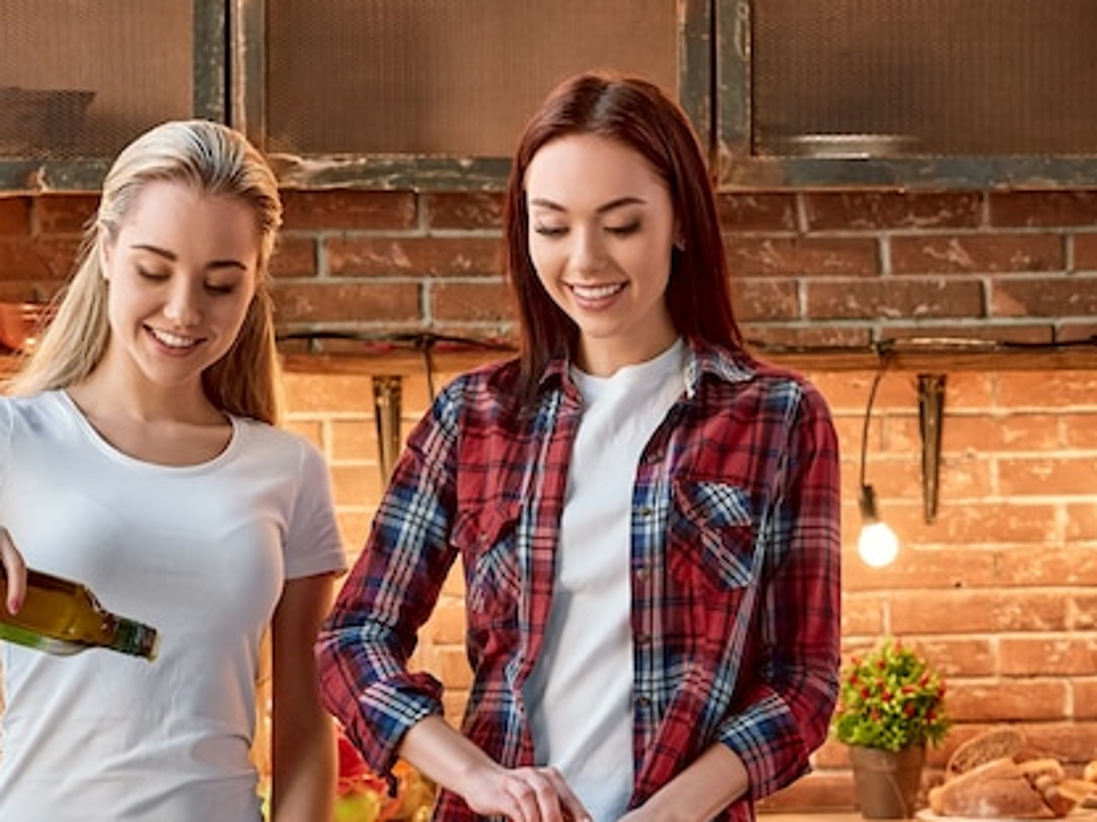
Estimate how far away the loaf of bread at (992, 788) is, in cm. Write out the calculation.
Edges: (927, 799), (1048, 800)
Physical size ≈ 18.5 cm
Size in pixels = √((1048 − 927)² + (800 − 799)²) = 121 px
Focal length ≈ 2650 px
Distance from the camera = focal length × physical size / size in pixels = 2650 × 18.5 / 121 = 405.2 cm
